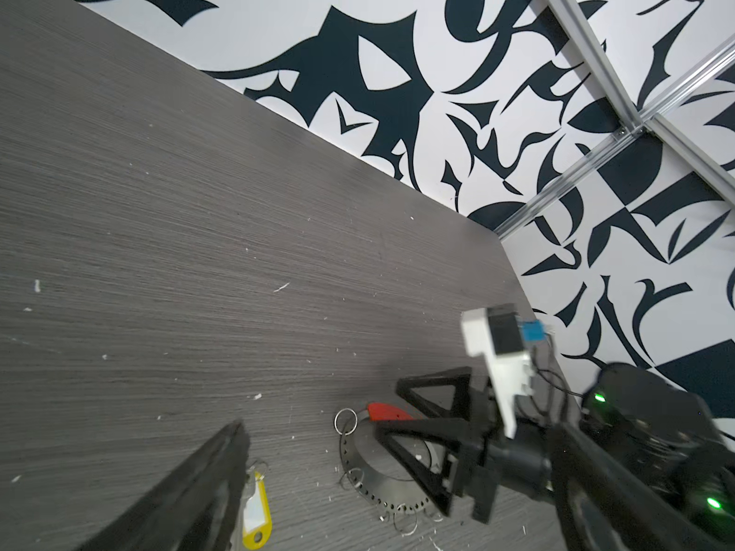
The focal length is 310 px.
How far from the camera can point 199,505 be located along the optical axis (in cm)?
8.1

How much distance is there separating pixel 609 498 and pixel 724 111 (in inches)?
37.99

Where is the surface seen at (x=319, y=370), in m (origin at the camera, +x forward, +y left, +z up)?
(0.347, 0.049, -0.095)

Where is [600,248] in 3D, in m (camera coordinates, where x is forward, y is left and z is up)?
(0.743, -0.594, 0.064)

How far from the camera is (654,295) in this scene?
64.0cm

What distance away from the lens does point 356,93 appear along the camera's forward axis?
581 millimetres

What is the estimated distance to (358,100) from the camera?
23.28 inches

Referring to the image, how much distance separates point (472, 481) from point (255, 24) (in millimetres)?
614

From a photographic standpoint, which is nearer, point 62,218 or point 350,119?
point 62,218

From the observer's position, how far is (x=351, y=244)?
1.611 ft

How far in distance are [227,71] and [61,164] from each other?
0.31 meters

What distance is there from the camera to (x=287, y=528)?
260mm

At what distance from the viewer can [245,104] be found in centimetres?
51.5

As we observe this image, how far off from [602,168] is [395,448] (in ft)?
2.90

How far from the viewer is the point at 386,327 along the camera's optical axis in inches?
17.36

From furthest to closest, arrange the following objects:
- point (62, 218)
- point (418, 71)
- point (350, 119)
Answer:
point (350, 119) > point (418, 71) > point (62, 218)

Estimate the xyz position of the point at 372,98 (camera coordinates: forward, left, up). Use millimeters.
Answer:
(593, -12, 320)

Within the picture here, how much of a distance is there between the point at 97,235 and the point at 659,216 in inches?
38.48

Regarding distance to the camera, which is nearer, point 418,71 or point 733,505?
point 733,505

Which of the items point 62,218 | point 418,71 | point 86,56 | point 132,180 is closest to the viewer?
point 62,218

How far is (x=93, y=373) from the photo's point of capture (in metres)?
0.24

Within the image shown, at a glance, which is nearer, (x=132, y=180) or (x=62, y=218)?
(x=62, y=218)

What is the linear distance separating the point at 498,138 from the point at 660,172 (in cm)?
38.7
